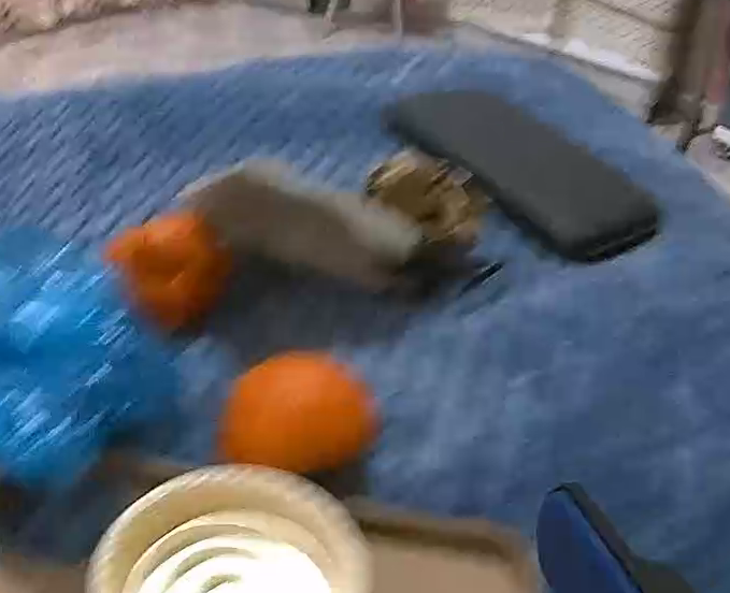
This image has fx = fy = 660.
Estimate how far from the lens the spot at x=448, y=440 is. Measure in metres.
0.205

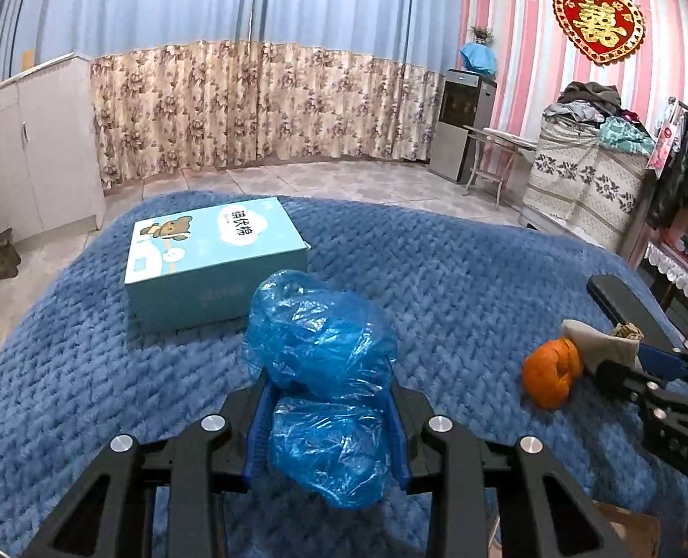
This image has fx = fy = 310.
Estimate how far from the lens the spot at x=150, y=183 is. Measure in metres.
1.785

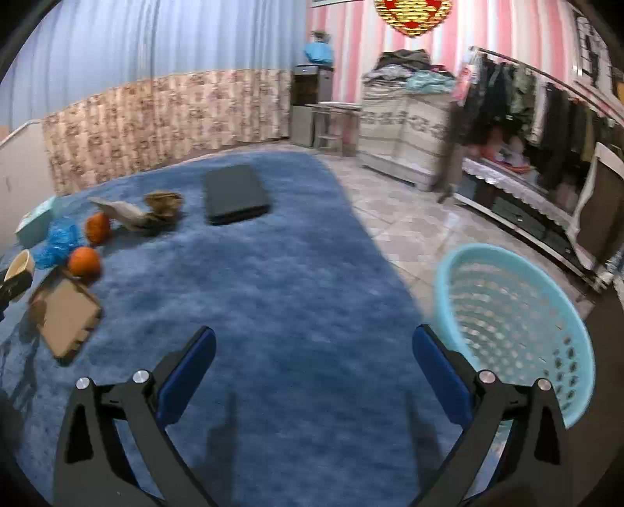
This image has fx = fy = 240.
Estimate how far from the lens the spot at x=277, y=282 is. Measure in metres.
0.202

